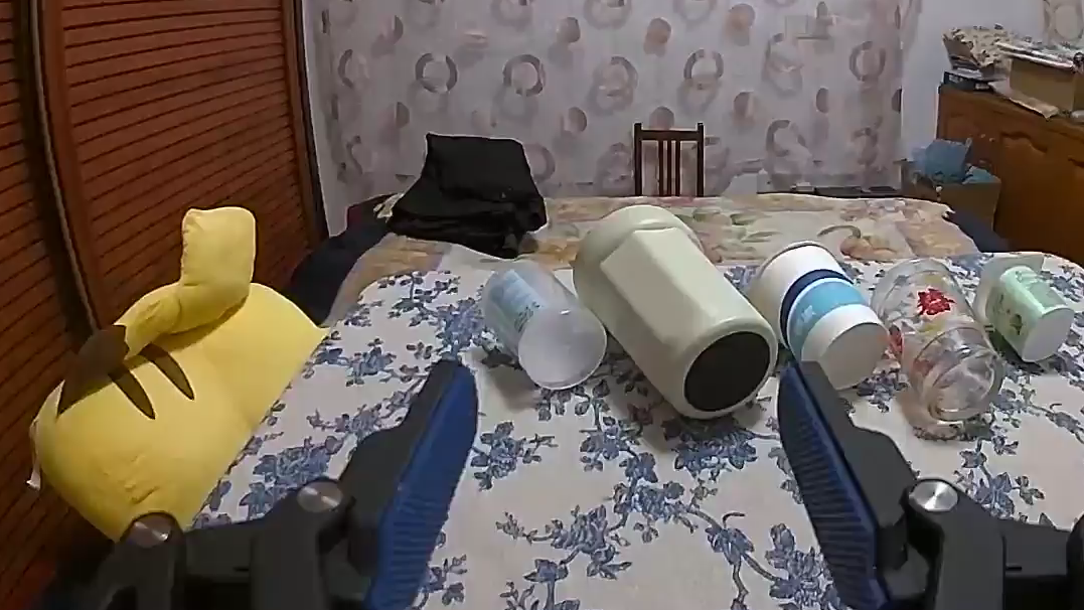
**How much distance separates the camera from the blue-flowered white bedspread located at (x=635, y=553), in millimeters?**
Looks like 243 mm.

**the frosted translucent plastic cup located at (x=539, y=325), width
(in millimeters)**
About 54 mm.

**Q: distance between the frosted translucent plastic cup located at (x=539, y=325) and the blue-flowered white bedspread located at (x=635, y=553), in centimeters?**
About 15.1 cm apart.

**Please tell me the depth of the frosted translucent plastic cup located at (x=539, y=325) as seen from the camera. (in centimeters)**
35.6 cm, roughly.

